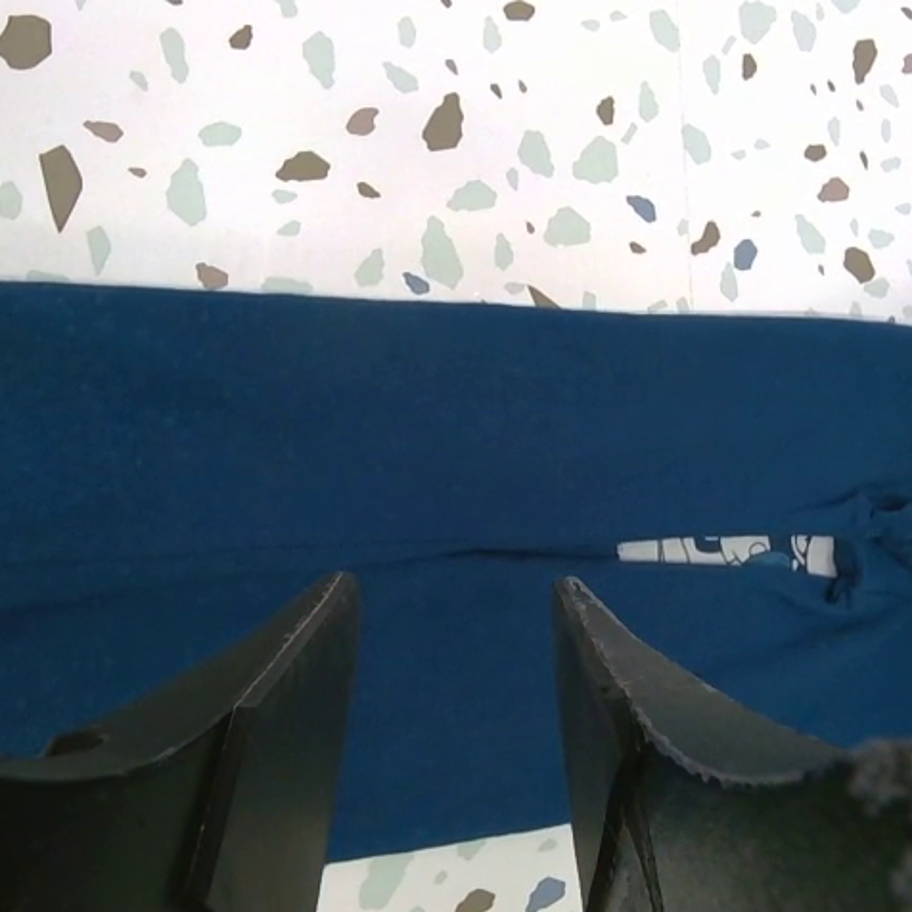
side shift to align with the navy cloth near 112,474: Left: 11.4 centimetres.
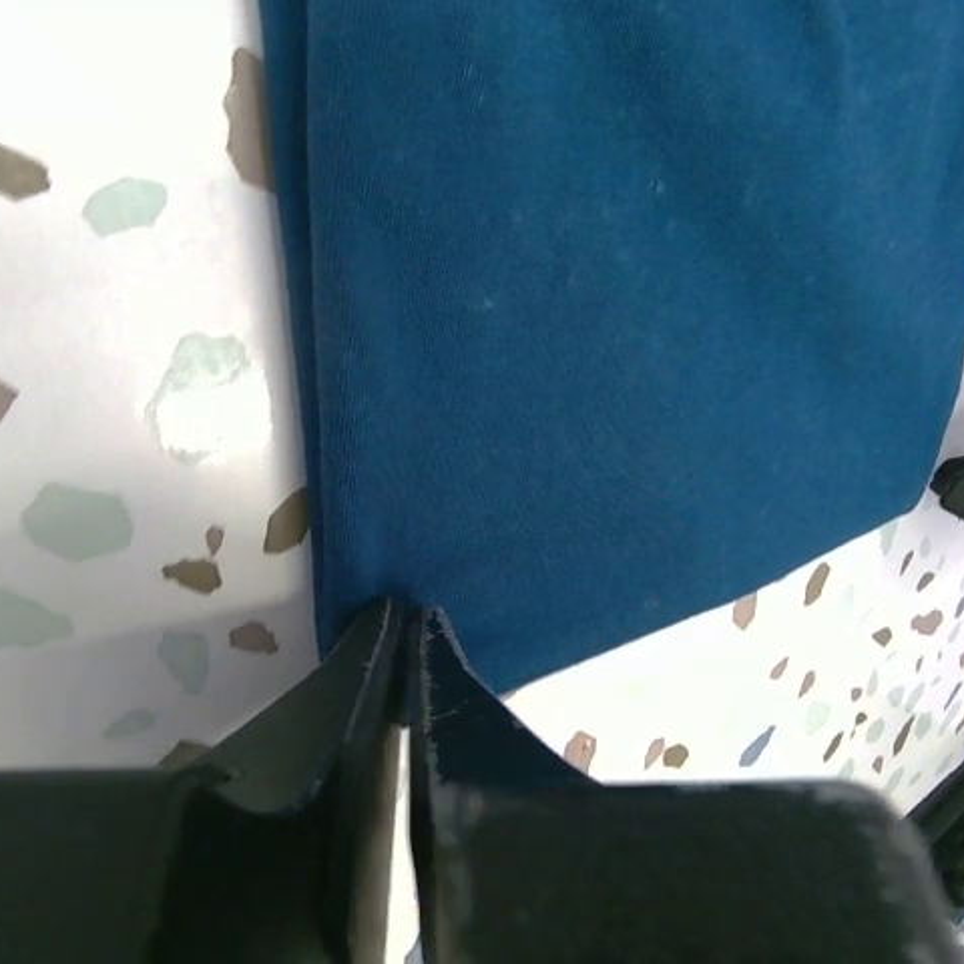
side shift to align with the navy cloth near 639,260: Right: 4.7 centimetres.
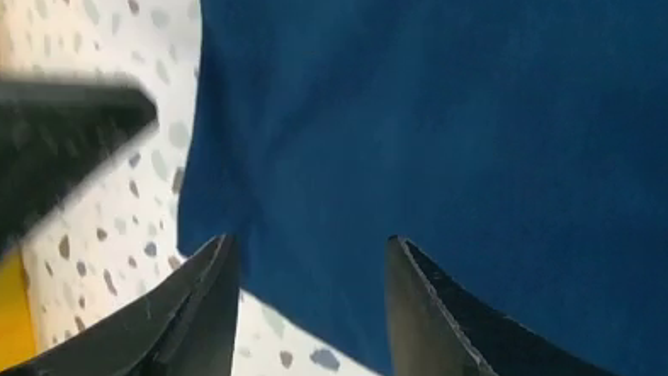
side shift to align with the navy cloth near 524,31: Right: 6.1 centimetres.
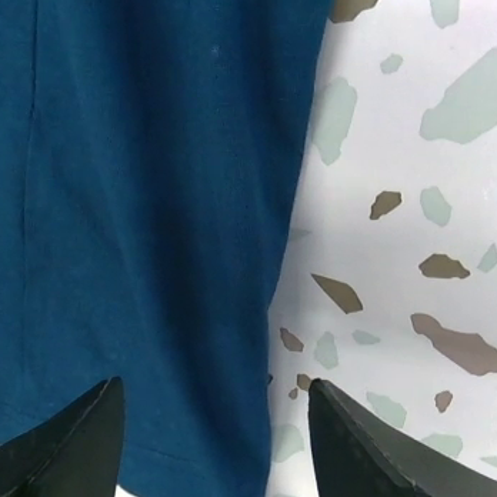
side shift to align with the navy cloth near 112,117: Left: 3.0 centimetres.
